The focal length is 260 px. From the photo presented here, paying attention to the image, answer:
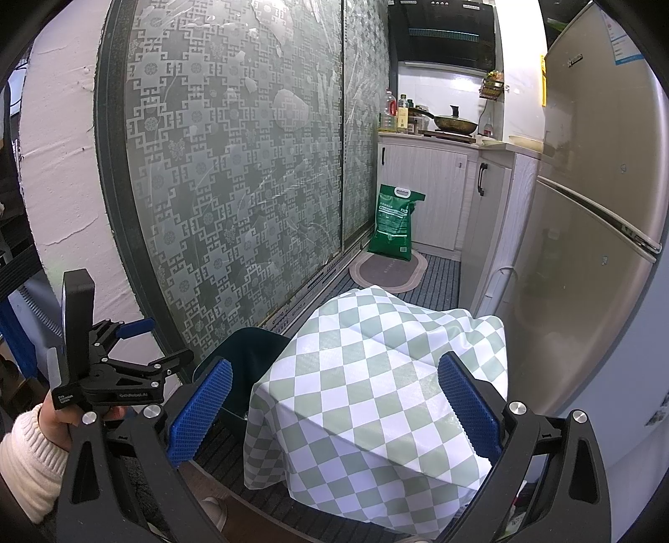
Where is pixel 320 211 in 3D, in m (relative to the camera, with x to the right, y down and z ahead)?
(-0.051, -0.278, 0.995)

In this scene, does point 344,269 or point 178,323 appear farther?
point 344,269

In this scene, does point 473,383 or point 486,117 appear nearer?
point 473,383

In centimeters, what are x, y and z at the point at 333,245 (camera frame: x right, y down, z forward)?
(-0.2, -16.7, 118.8)

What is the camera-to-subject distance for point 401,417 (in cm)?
23.7

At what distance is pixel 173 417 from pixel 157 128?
502 millimetres

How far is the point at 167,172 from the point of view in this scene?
385 millimetres

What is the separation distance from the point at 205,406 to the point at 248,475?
441mm

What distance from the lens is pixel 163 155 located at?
1.195 ft

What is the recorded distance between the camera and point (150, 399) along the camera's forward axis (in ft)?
0.517

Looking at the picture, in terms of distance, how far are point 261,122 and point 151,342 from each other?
59.1cm

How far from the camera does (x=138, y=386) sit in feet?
0.501

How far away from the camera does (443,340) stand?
0.319 m

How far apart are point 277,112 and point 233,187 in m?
0.267

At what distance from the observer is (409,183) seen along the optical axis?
4.552 ft

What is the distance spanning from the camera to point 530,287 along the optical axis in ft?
1.283

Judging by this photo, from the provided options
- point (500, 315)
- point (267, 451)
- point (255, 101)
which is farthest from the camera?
point (500, 315)
